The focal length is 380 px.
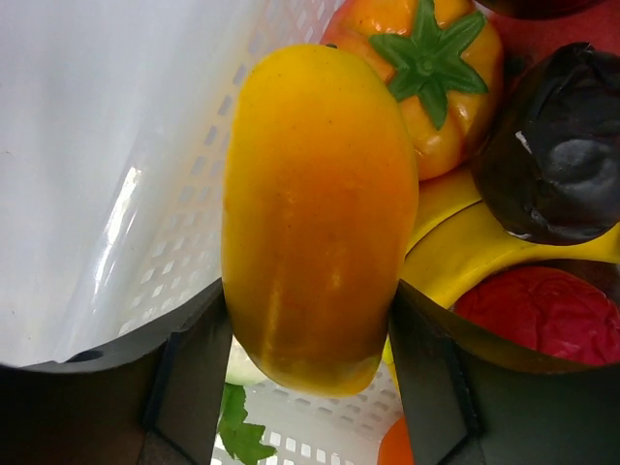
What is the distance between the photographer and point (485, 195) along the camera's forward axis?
0.13 m

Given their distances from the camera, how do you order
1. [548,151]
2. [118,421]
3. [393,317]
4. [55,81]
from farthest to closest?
[55,81], [393,317], [548,151], [118,421]

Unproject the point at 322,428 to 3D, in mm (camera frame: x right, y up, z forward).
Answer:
(5, -123, 241)

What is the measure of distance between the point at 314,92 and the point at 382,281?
0.06 metres

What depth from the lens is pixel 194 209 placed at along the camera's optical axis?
209mm

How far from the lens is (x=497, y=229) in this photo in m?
0.15

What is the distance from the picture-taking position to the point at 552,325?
0.13 m

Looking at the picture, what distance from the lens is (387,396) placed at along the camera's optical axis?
24.3cm

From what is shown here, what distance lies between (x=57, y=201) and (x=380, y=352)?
7.37 inches

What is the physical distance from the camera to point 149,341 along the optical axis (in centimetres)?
8.3

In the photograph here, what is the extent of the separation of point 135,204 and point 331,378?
0.15m

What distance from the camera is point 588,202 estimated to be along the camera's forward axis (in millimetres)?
109

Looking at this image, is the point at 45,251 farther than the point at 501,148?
Yes

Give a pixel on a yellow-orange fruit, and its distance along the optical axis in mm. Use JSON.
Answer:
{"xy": [310, 194], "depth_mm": 96}

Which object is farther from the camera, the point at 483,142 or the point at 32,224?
the point at 32,224

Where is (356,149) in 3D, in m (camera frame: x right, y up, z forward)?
(0.011, 0.022, 0.096)

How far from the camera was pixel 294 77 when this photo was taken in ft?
0.32

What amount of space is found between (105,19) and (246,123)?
0.14 m
